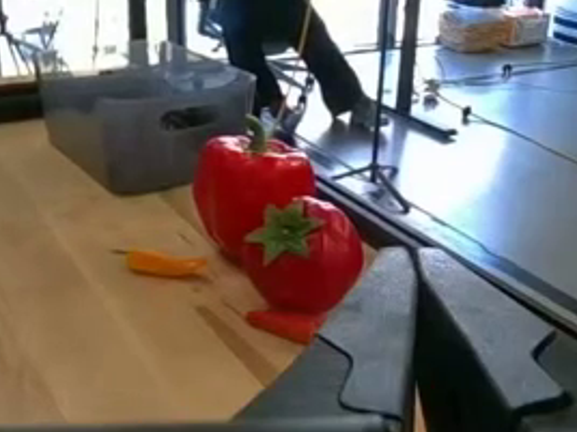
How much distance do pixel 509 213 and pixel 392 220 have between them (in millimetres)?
2210

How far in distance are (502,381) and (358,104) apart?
11.029 ft

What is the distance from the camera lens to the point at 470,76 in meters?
4.423

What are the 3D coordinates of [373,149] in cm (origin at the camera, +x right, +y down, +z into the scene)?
(39.3, -30.5, 313.6)

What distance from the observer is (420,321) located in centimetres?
8.4

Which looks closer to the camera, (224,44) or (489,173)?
(489,173)

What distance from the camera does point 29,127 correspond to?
0.727 metres

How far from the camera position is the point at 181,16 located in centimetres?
357.0

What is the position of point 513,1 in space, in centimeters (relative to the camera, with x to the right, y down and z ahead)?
(172.9, -165.0, 509.4)

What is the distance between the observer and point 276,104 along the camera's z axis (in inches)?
134.63

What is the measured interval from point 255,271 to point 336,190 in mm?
175

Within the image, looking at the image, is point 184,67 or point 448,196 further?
point 448,196

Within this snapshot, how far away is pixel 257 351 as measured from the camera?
39.1 centimetres

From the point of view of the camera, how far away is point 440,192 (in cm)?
278.2

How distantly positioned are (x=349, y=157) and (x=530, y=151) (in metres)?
0.888

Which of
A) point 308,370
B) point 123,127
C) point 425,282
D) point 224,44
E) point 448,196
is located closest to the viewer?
point 308,370

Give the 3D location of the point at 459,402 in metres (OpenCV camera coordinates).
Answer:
(0.019, 0.021, 0.078)

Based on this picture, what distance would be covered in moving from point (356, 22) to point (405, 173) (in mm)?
1306

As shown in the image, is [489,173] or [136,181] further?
[489,173]

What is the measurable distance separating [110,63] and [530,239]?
1993 millimetres

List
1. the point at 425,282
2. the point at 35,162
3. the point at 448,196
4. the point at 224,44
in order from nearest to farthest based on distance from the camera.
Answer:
the point at 425,282 → the point at 35,162 → the point at 448,196 → the point at 224,44

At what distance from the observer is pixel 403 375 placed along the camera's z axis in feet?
0.218

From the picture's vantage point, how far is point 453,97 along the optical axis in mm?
3947
